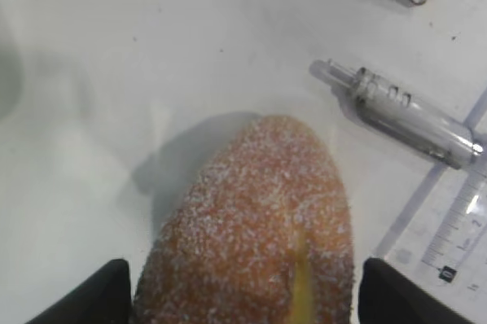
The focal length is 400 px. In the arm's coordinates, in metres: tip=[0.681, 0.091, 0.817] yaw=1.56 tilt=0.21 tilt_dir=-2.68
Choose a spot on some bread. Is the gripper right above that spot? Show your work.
Bread: pixel (249, 261)
Where the gripper would land: (245, 287)
Error right in the picture ~ 0.003 m
Error up in the picture ~ 0.016 m
Picture right, in the arm's axes = (cos(yaw), sin(yaw)) = (cos(1.56), sin(1.56)) = (0.011, 1.000)
Picture up, in the arm's axes = (-sin(yaw), cos(yaw)) = (-1.000, 0.011)
Move = error right * picture right + error up * picture up = 0.003 * (0.011, 1.000) + 0.016 * (-1.000, 0.011) = (-0.016, 0.003) m
Goal = tip + move = (0.681, 0.091) + (-0.016, 0.003) = (0.665, 0.094) m
Distance to move = sqrt((-0.016)**2 + 0.003**2) = 0.016 m
Lined up (within 0.02 m)? 0.016 < 0.02, so yes
